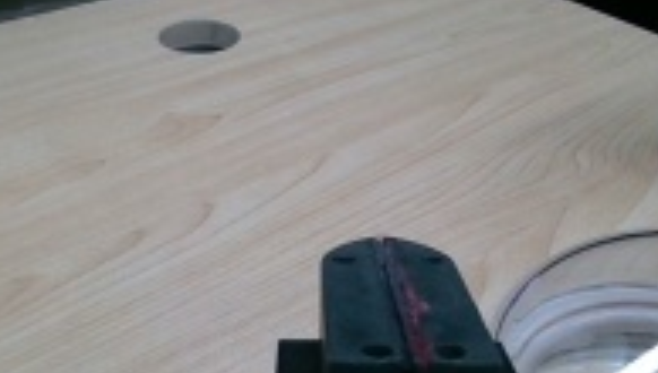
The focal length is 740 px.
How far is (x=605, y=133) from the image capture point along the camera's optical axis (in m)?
0.388

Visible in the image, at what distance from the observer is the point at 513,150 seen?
0.370m

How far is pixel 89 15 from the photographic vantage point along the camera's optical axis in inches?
18.64

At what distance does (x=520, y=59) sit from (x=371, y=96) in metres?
0.107

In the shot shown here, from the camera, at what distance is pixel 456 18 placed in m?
0.502

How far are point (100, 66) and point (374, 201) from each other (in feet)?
0.624

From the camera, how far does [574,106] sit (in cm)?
41.1

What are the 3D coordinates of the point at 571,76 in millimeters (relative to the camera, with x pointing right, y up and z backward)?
(141, 63, -442)

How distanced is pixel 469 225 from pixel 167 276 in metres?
0.129

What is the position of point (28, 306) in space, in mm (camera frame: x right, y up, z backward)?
(-109, -44, -262)

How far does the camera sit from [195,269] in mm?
284

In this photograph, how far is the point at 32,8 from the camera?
158.7 cm

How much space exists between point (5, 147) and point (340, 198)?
161mm

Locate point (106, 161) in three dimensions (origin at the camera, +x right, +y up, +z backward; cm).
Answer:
(-10.3, 1.1, -34.2)

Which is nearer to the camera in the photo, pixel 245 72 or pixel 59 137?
pixel 59 137

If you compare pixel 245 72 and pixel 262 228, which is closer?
pixel 262 228

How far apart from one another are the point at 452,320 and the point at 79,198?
10.27 inches

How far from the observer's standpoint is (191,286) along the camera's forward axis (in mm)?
276

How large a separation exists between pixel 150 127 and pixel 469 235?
166 mm

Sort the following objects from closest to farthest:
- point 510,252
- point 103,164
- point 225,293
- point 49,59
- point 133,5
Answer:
point 225,293
point 510,252
point 103,164
point 49,59
point 133,5

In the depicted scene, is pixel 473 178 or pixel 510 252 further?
pixel 473 178

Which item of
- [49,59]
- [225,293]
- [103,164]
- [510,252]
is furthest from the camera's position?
[49,59]

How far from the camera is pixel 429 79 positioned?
427 mm
